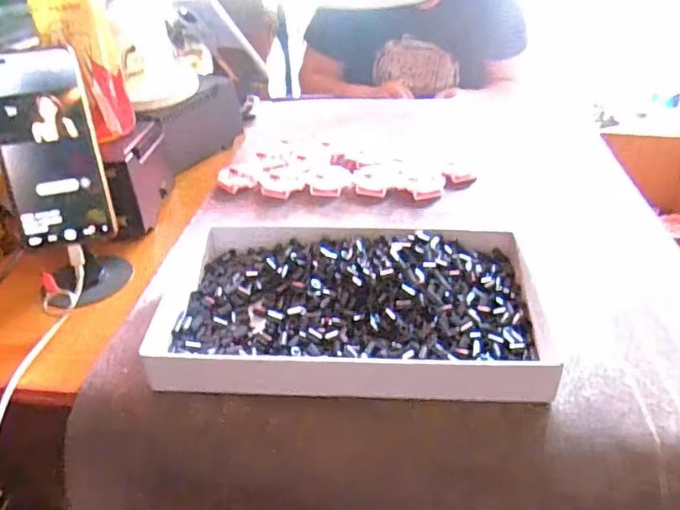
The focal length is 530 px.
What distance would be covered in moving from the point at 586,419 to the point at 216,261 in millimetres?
331

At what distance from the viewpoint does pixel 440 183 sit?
24.60 inches

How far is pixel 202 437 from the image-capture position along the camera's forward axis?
37.0cm

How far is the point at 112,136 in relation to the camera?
0.577 metres

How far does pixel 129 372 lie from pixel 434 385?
0.226 metres

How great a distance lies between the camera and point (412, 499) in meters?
0.343

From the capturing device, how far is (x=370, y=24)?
3.917 feet

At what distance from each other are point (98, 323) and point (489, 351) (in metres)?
0.337

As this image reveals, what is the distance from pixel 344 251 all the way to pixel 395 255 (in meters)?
0.046

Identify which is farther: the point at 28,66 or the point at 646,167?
the point at 646,167

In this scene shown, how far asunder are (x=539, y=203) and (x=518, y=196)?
2.6 centimetres

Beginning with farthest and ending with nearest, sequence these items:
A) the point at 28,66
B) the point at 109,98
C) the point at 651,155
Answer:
the point at 651,155 → the point at 109,98 → the point at 28,66

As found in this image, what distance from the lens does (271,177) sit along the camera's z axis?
2.103 feet

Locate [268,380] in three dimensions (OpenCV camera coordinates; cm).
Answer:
(-5.1, 8.9, 37.5)

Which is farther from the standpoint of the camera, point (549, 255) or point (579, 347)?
point (549, 255)

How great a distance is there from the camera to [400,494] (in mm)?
345

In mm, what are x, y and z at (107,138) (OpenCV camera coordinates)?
(-247, -123, 572)

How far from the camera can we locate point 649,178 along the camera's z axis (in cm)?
125.5

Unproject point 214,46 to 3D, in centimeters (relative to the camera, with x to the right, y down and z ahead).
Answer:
(-19.1, -31.8, 82.8)

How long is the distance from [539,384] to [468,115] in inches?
23.95

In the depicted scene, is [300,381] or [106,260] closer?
[300,381]

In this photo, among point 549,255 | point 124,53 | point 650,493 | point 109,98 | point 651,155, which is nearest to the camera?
point 650,493

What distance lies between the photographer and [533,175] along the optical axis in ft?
2.148
